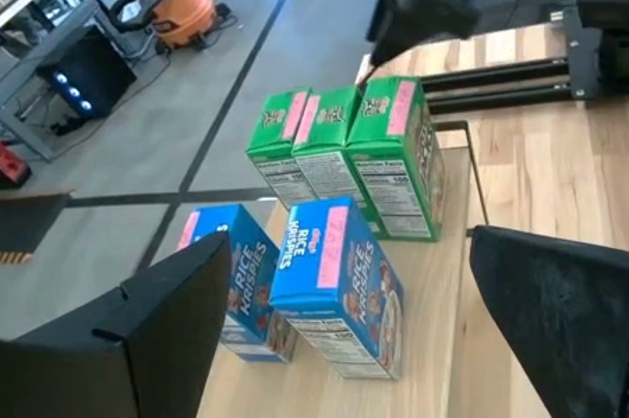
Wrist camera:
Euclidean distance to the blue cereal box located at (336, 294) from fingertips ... 14.3 centimetres
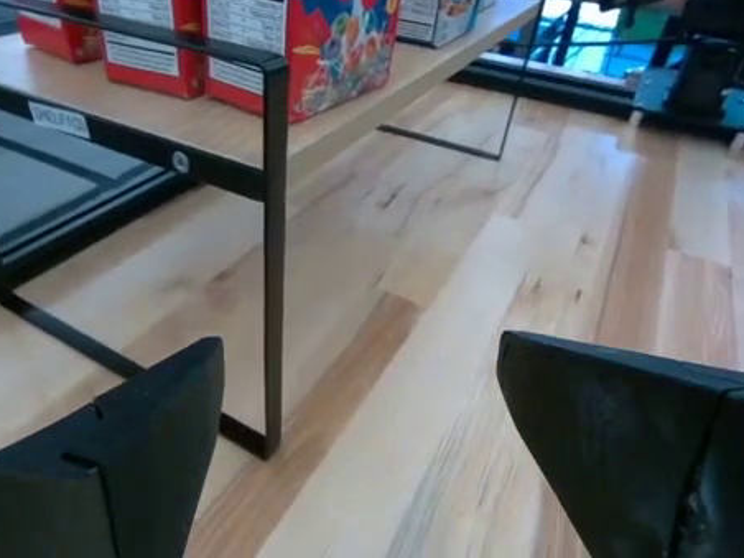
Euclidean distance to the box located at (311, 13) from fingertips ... 12.5 centimetres
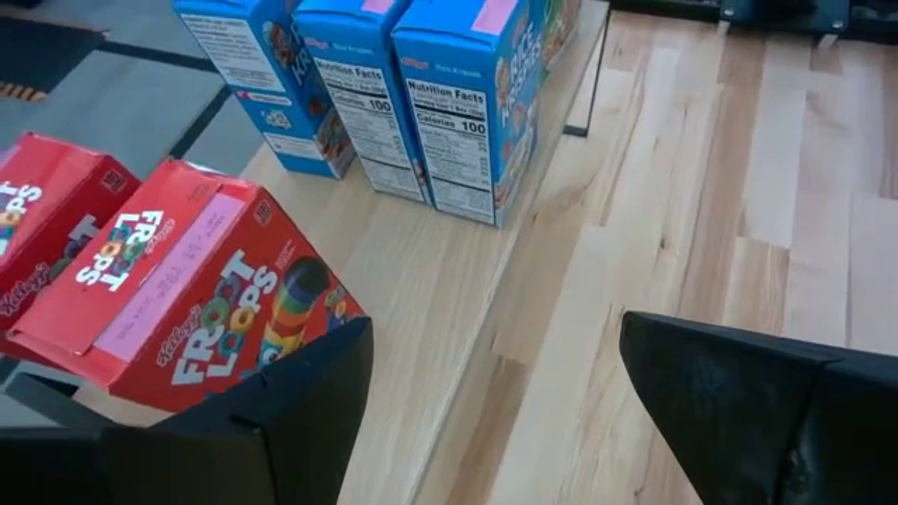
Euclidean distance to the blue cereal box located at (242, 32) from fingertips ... 19.1 centimetres
